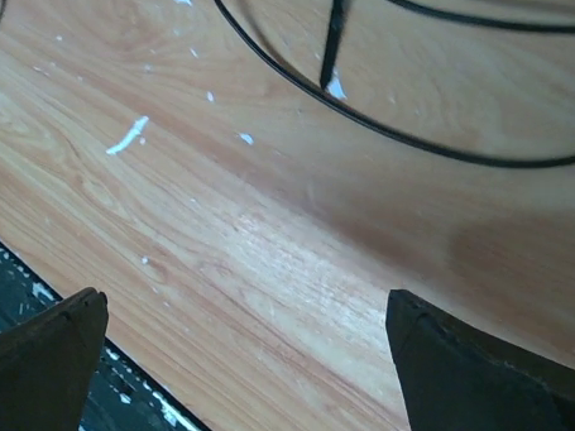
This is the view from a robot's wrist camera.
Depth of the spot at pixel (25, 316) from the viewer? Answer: ~31.0 centimeters
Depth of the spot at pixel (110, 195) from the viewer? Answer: ~25.2 centimeters
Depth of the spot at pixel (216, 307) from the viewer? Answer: ~22.5 centimeters
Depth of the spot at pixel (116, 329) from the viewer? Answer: ~26.2 centimeters
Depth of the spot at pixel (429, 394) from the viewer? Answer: ~11.7 centimeters
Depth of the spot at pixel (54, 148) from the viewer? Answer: ~27.0 centimeters
